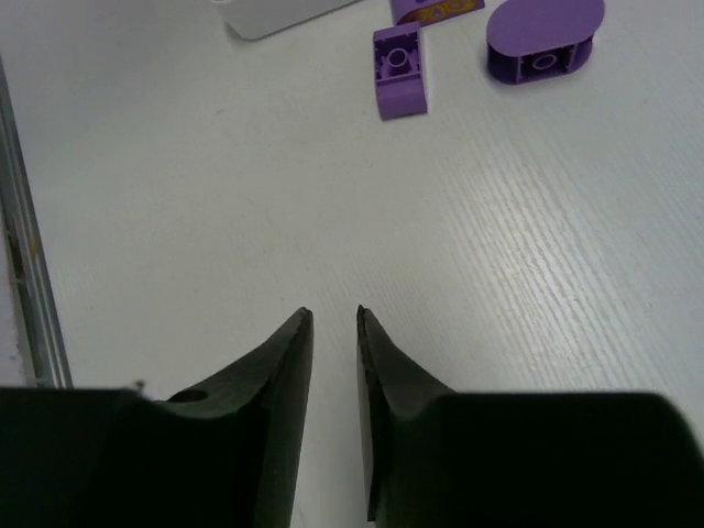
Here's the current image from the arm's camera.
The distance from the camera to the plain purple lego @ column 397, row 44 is 287 mm.
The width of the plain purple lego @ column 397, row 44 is 30 mm.
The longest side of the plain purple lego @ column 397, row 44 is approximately 58 mm.
